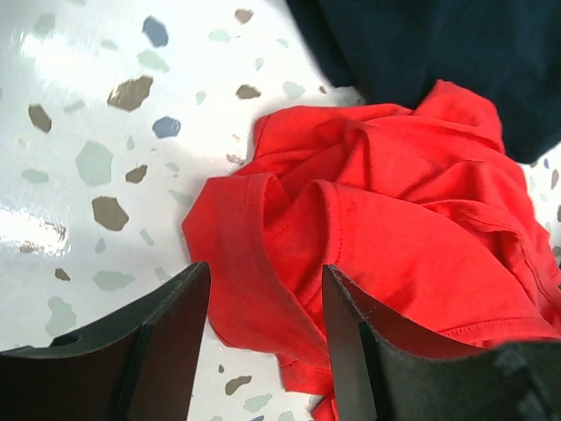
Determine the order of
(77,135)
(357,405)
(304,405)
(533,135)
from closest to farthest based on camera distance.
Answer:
(357,405), (77,135), (304,405), (533,135)

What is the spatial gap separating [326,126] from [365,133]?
0.03 m

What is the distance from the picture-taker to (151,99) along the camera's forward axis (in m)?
0.20

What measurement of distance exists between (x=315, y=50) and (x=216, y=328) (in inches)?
7.29

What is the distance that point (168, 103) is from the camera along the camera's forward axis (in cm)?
20.2

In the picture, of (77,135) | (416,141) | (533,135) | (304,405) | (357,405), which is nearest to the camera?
(357,405)

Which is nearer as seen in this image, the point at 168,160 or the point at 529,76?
the point at 168,160

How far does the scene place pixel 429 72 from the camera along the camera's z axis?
22.5 cm

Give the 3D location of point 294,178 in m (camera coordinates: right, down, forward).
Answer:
(0.008, -0.019, 0.208)

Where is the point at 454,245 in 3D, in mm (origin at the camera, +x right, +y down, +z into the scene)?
(96, 19, 194)

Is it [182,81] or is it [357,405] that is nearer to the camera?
[357,405]

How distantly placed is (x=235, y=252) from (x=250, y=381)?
11.1cm

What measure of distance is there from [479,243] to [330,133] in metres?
0.11

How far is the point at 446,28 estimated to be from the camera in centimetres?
22.4

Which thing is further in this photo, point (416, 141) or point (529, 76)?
point (529, 76)

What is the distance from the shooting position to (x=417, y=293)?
19.5 cm

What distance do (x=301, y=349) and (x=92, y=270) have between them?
0.409ft

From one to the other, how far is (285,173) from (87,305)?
13.6 centimetres

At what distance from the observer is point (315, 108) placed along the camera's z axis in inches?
8.39

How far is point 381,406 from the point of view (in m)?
0.06

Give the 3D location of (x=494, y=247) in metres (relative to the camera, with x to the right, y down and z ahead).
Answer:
(0.128, 0.022, 0.209)

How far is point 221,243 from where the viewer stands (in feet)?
0.62

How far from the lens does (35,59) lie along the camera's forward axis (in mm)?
176
